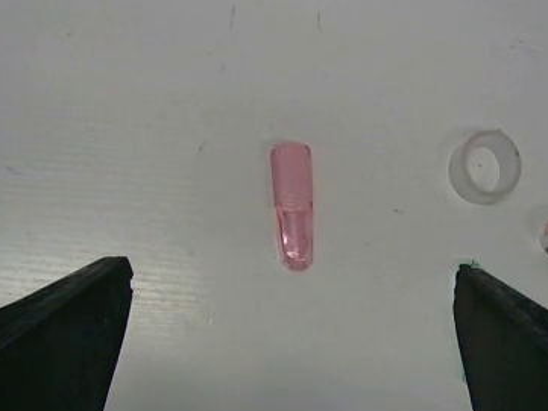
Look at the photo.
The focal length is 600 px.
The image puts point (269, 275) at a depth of 15 inches.
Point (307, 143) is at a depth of 16 inches.
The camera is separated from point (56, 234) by 15 inches.
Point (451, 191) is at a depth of 17 inches.
